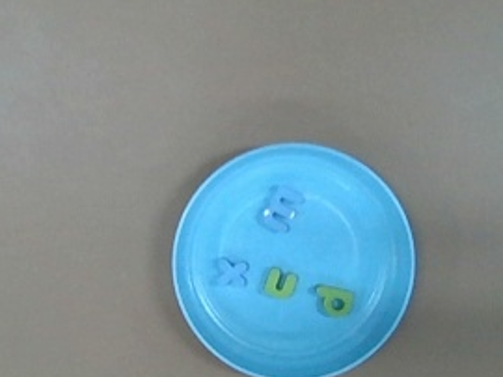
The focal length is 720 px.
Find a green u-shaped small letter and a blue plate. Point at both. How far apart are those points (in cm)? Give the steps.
Green u-shaped small letter: pixel (280, 284), depth ≈ 61.6 cm
Blue plate: pixel (291, 243), depth ≈ 61.9 cm
Gap across the image ≈ 3.6 cm
Depth gap = 61.9 - 61.6 = 0.3 cm
Straight-line distance = sqrt(gap across the image^2 + depth gap^2) = sqrt(3.6^2 + 0.3^2) = 3.6 cm
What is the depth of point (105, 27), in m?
0.623
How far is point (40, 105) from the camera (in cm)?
62.8
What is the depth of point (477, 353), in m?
0.621
